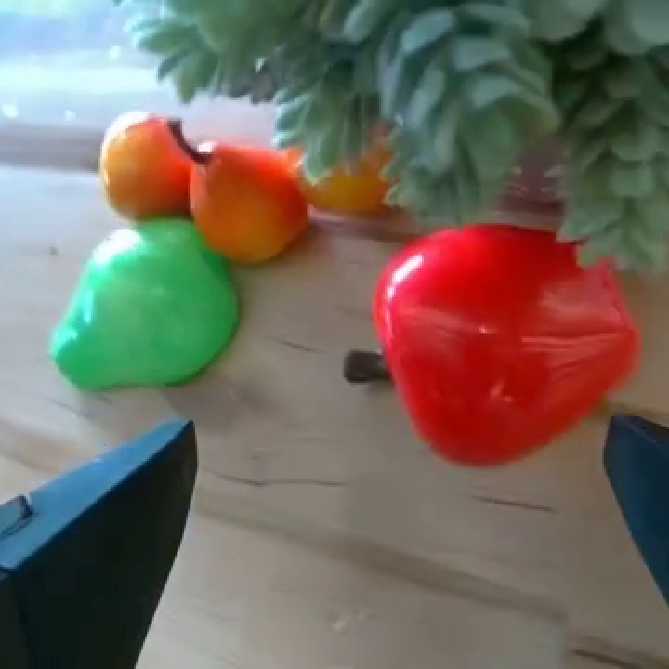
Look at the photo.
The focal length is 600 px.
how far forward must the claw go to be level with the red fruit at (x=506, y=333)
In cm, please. 1.4 cm
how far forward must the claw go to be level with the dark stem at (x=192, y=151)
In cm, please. 7.0 cm
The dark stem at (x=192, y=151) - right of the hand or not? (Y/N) N
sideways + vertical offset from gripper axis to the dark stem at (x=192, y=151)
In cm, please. 5.4 cm left and 4.5 cm up
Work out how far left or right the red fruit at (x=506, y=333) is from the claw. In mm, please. 19 mm right
